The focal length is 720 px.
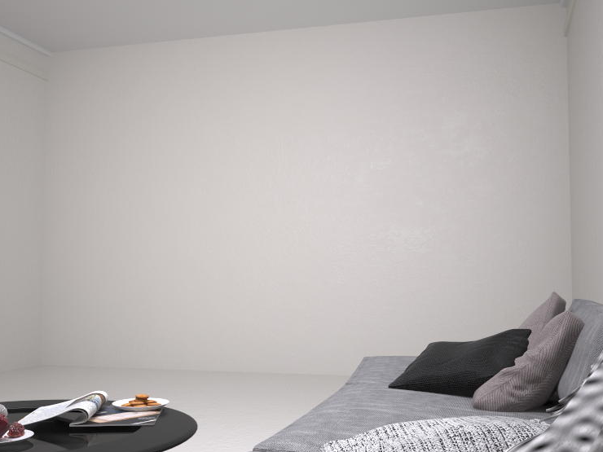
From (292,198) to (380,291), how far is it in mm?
1190

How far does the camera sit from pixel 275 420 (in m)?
4.32

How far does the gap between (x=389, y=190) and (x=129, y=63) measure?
294cm

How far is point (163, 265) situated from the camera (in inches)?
276

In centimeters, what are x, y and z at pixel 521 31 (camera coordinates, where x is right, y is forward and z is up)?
(190, 626, 168)

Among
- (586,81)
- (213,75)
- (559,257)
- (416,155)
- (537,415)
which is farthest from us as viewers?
(213,75)

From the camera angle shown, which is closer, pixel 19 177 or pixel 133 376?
pixel 133 376

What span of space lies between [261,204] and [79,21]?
2.35 meters

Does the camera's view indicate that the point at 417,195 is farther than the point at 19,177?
No

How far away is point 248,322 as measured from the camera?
265 inches

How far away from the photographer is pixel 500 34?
6.31 metres

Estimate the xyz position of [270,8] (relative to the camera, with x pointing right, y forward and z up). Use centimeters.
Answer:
(-27, 632, 189)

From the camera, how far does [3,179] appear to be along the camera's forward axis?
22.3 ft

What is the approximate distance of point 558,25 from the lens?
619 centimetres

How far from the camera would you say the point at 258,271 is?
674 cm

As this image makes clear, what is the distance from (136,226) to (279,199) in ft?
4.88

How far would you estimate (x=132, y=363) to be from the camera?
7009mm

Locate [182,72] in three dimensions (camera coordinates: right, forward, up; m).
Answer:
(-1.17, 7.10, 1.51)

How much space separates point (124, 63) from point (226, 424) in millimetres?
4370

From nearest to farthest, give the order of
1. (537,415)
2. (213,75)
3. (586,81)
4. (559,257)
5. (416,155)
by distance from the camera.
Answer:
(537,415)
(586,81)
(559,257)
(416,155)
(213,75)

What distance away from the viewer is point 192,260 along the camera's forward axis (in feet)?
22.7

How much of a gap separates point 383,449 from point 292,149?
19.4ft

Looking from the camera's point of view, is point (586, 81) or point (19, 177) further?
point (19, 177)
